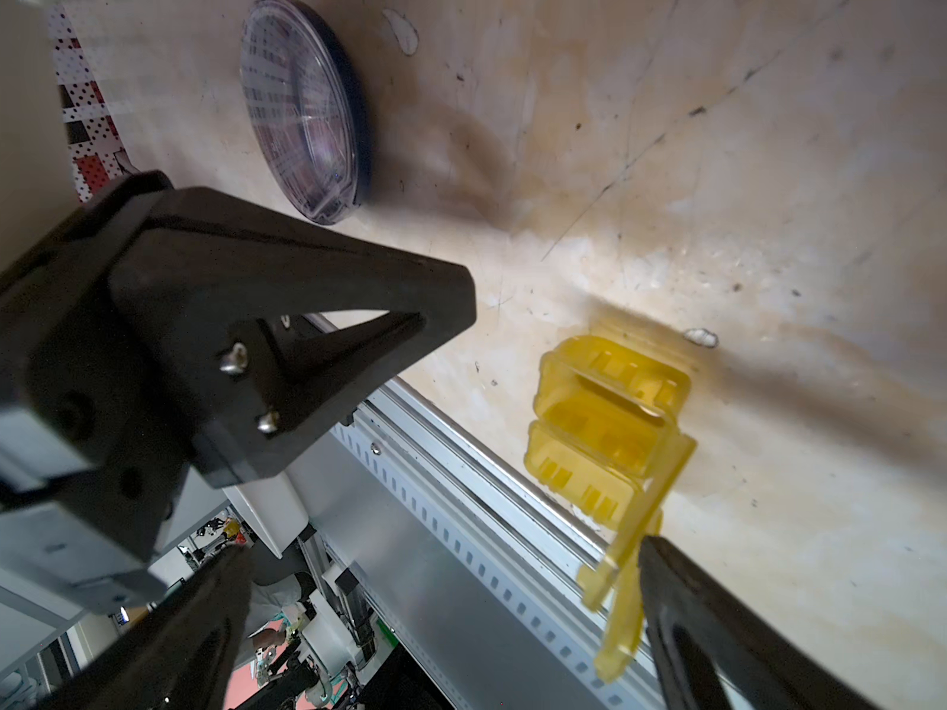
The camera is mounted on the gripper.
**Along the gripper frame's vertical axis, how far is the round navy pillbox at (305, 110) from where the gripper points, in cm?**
It's 10 cm up.

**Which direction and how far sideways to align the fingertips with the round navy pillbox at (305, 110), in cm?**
Probably 5 cm to the left.

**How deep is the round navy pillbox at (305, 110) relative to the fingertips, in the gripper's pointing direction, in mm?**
Around 113 mm to go.

